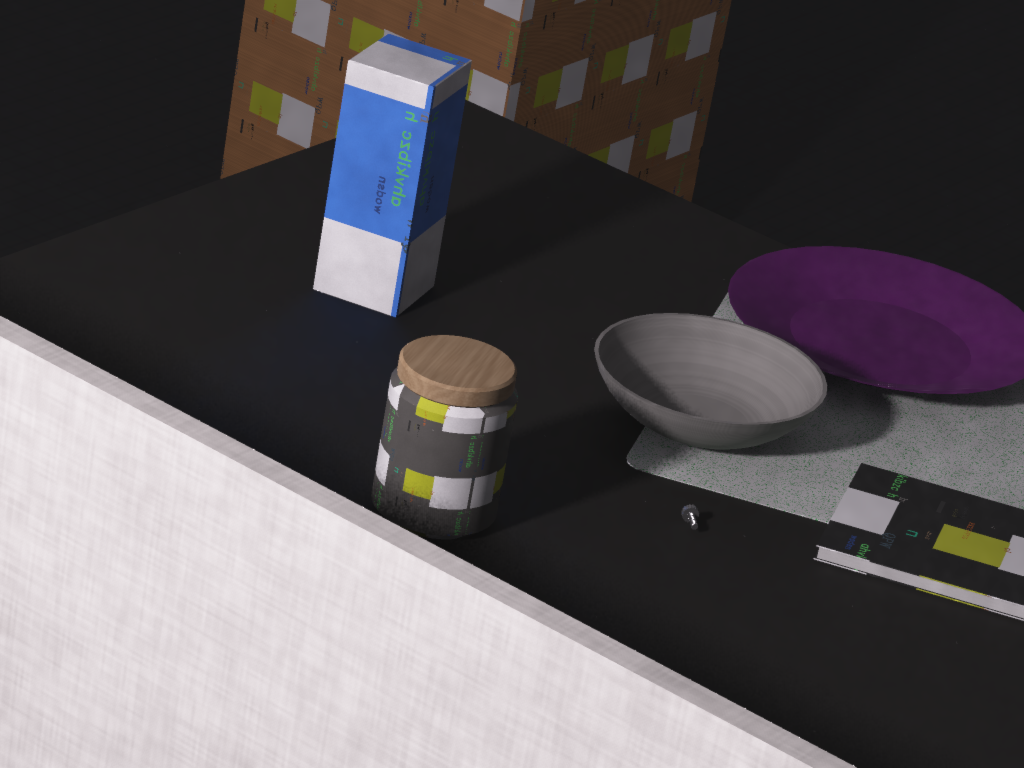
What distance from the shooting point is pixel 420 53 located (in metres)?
2.952

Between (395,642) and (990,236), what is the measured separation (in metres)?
3.411

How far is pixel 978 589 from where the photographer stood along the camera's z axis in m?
2.726

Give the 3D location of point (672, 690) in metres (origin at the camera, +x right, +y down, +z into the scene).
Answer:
(0.089, 0.170, 2.199)

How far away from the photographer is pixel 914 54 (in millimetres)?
6208

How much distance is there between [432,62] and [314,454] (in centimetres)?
34.2

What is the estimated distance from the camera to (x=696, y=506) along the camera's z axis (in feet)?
9.166

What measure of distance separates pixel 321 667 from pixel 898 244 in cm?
327.6

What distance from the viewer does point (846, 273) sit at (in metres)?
3.151

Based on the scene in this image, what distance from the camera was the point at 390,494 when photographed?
2686 mm

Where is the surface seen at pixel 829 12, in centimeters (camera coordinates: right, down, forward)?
(50.4, -59.0, 631.2)

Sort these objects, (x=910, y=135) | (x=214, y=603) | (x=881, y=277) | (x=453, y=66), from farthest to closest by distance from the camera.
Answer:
(x=910, y=135) → (x=881, y=277) → (x=453, y=66) → (x=214, y=603)

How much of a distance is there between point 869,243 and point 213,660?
3.216 metres

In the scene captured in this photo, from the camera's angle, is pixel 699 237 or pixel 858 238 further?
pixel 858 238

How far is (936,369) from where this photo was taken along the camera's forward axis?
3.044 meters

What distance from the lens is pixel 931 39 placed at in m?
6.278

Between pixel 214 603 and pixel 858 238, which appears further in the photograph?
pixel 858 238
